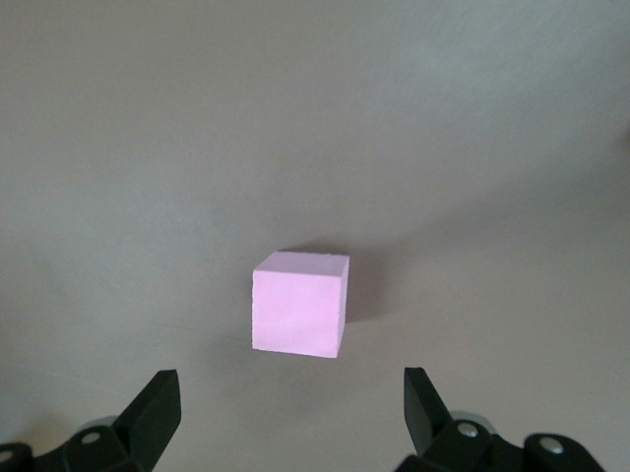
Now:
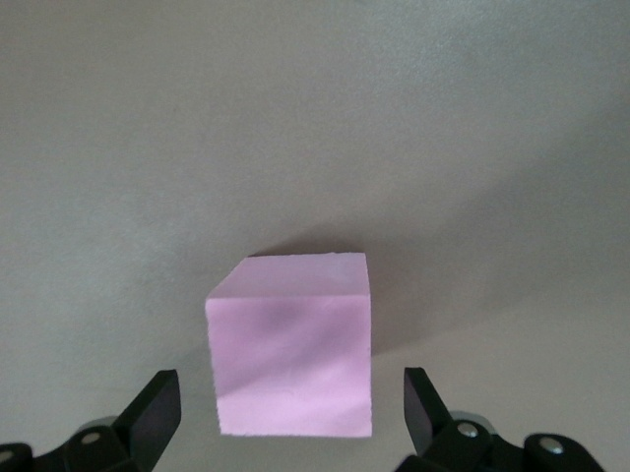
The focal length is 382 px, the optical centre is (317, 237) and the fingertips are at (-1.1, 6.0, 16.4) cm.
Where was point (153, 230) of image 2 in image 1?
[220, 229]
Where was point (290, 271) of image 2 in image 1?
[301, 261]
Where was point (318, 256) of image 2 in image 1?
[320, 255]
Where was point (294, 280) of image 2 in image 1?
[303, 266]
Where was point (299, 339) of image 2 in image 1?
[301, 297]
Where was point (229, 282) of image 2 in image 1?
[266, 263]
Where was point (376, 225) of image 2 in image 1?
[358, 239]
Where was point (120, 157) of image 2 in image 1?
[204, 183]
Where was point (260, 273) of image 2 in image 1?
[284, 260]
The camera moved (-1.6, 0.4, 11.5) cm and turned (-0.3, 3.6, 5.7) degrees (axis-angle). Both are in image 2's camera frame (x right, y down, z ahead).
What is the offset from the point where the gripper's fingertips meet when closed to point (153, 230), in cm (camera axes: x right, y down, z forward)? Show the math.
In image 1: (220, 229)
Lens distortion: small
Corrected for the turn = (220, 229) rotated by (0.3, -3.6, -5.7) degrees = (194, 238)
Parallax in x = 194 - 153 = 41 px
Pixels from centre = 194 - 317 = -123 px
Depth = (focal length × move right - pixels from centre × move ahead) / parallax = (382 × (-1.6) - (-123) × 11.5) / 41 = (-611.2 - (-1414.5)) / 41 = 803.3 / 41 = 19.6 cm
Right of the camera = (x - centre x) × depth / focal length = (153 - 317) × 19.6 / 382 = -8.4 cm
Down from the camera = (y - centre y) × depth / focal length = (230 - 237) × 19.6 / 382 = -0.4 cm
Offset = (right, down, depth) - fingertips = (-8.4, -0.4, 19.6) - (-1.1, 6.0, 16.4) = (-7.3, -6.4, 3.2) cm
Between the fingers? no
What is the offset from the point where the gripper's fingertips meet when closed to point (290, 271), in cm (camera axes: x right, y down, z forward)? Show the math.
In image 1: (301, 261)
Lens distortion: small
Corrected for the turn = (301, 261) rotated by (0.3, -3.6, -5.7) degrees = (279, 262)
Parallax in x = 279 - 290 = -11 px
Pixels from centre = 279 - 317 = -38 px
Depth = (focal length × move right - pixels from centre × move ahead) / parallax = (382 × (-1.6) - (-38) × 11.5) / (-11) = (-611.2 - (-437)) / (-11) = -174.2 / (-11) = 15.8 cm
Right of the camera = (x - centre x) × depth / focal length = (290 - 317) × 15.8 / 382 = -1.1 cm
Down from the camera = (y - centre y) × depth / focal length = (271 - 237) × 15.8 / 382 = 1.4 cm
Offset = (right, down, depth) - fingertips = (-1.1, 1.4, 15.8) - (-1.1, 6.0, 16.4) = (0.0, -4.6, -0.6) cm
Between the fingers? no
